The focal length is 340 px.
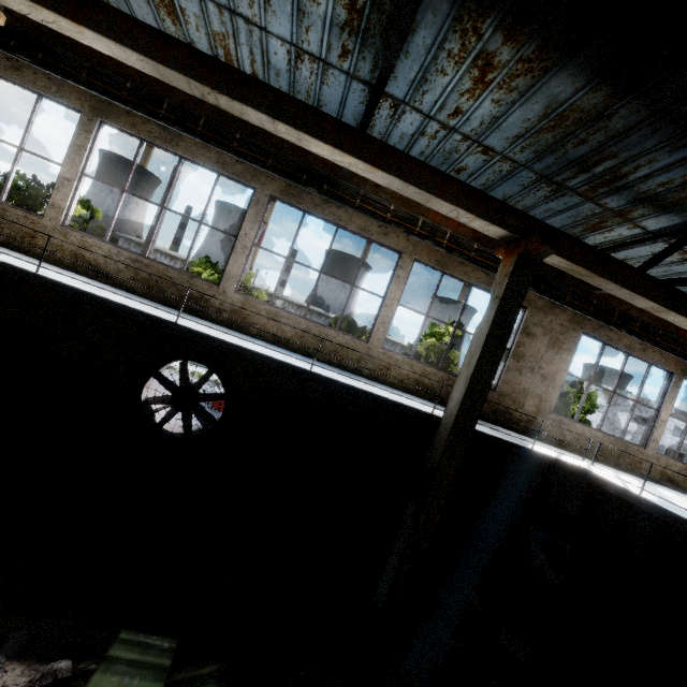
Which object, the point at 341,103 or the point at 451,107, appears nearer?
the point at 451,107

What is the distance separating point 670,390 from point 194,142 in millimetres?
15630

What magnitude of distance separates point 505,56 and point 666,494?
420 inches

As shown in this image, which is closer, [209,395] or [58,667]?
[58,667]

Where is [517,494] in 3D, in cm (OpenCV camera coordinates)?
(526, 454, 1035)

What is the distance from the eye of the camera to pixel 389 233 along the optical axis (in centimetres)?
916

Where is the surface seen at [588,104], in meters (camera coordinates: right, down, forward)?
(3.82, -3.72, 5.34)

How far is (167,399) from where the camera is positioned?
8.55 meters

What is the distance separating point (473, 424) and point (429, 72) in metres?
6.27

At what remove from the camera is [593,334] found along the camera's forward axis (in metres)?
10.4

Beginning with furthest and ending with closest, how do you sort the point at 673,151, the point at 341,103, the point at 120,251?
the point at 120,251 → the point at 341,103 → the point at 673,151

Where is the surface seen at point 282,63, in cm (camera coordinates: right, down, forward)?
(-121, -557, 684)

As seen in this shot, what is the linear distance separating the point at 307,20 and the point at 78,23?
11.3ft

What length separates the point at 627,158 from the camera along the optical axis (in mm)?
6051

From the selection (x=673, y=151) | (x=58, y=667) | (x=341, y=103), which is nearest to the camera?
(x=58, y=667)

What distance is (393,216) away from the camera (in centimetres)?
905

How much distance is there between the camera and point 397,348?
55125 mm

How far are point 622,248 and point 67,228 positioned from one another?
13344mm

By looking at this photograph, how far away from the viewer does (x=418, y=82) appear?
6.09m

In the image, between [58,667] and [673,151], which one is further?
[673,151]

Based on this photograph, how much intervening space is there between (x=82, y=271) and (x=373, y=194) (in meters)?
7.28

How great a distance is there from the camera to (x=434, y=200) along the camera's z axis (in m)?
6.28

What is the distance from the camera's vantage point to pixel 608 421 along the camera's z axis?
4522 centimetres
